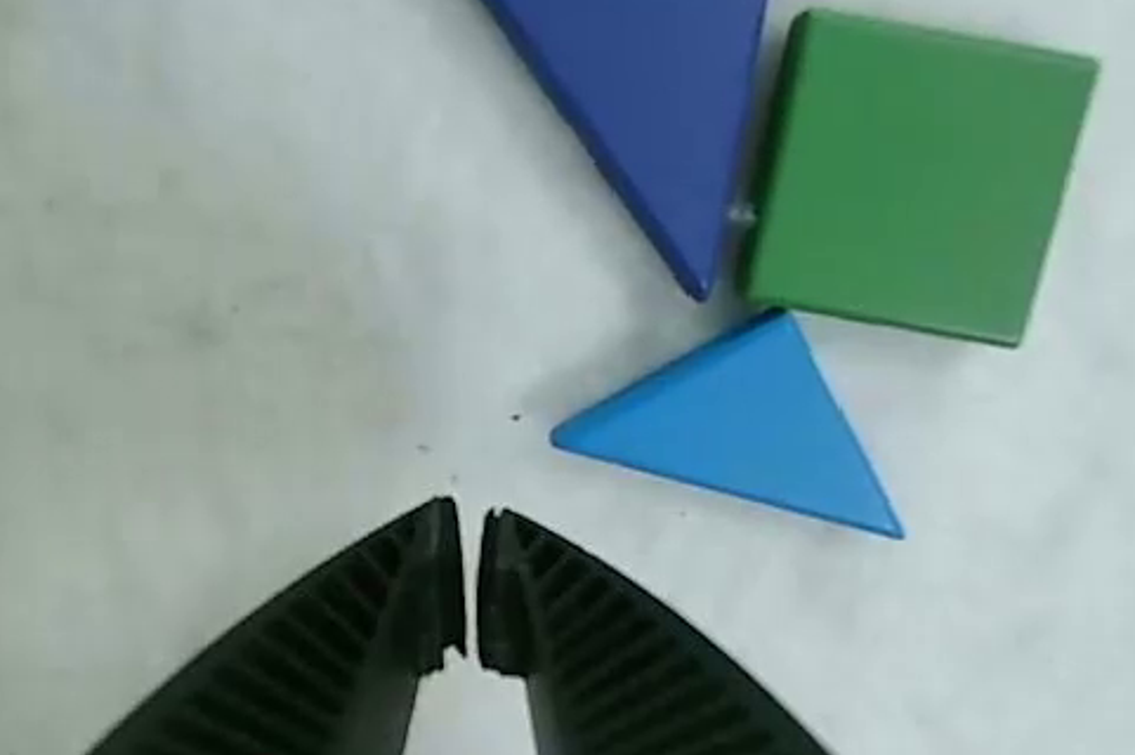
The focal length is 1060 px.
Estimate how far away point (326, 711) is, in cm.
9.5
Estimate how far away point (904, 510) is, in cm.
14.7
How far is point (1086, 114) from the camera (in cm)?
12.8
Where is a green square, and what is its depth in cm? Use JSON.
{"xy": [919, 175], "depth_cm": 12.9}
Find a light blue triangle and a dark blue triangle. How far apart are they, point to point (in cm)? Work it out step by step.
Light blue triangle: pixel (749, 432), depth ≈ 13.7 cm
Dark blue triangle: pixel (619, 22), depth ≈ 12.8 cm
Difference in the image plane ≈ 5.3 cm
Depth difference = 13.7 − 12.8 = 0.9 cm
Straight-line distance = √(difference in the image plane² + depth difference²) = √(5.3² + 0.9²) = 5.4 cm
